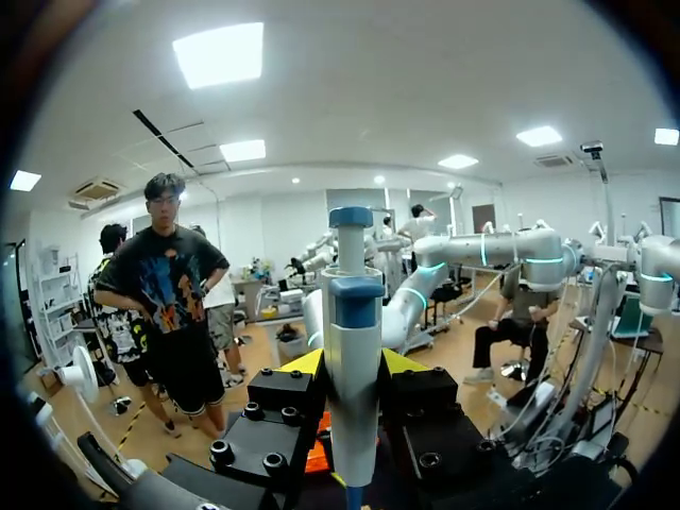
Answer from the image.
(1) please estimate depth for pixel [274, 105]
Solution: About 1.66 m from the camera.
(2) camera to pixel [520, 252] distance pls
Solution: I'd estimate 0.52 m.
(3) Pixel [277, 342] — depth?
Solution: Its depth is about 2.38 m.
